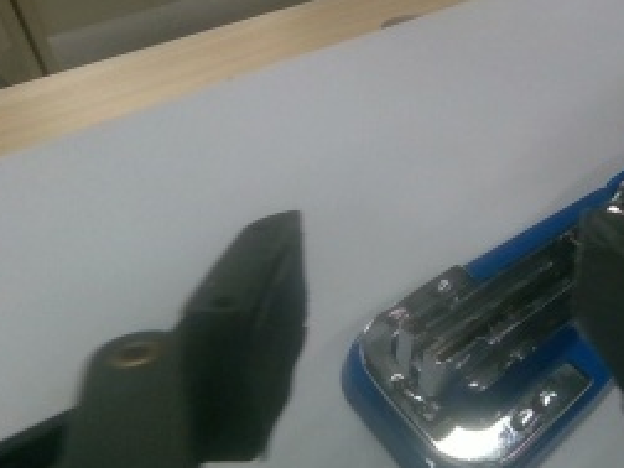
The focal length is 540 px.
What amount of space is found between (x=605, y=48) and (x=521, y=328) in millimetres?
244

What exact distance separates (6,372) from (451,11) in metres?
0.309

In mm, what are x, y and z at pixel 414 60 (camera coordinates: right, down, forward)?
(58, -97, 292)

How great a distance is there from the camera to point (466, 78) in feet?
0.912

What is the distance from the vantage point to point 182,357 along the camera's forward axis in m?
0.073

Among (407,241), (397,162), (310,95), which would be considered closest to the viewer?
(407,241)

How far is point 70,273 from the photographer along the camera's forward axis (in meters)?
0.196

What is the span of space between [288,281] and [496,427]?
0.075 meters

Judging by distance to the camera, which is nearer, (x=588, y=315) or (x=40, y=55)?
(x=588, y=315)

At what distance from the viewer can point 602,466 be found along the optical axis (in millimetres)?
135

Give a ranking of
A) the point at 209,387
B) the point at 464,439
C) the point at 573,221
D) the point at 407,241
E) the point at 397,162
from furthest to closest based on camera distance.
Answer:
the point at 397,162 → the point at 407,241 → the point at 573,221 → the point at 464,439 → the point at 209,387

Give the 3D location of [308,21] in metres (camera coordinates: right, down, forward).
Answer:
(-0.002, -0.151, 0.380)

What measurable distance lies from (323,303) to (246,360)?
0.106m

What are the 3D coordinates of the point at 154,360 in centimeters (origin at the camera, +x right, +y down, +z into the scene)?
(-2.0, 1.6, 7.2)

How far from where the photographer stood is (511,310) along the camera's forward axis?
0.135m

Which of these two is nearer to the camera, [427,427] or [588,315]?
[588,315]

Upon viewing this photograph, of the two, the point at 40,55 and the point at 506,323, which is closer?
the point at 506,323

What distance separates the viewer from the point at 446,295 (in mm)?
157

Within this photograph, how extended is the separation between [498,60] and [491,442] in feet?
0.750

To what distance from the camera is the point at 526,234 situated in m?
0.180

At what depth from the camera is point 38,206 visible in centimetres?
22.1

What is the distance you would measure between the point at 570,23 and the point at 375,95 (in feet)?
0.514

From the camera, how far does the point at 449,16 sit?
0.333 m
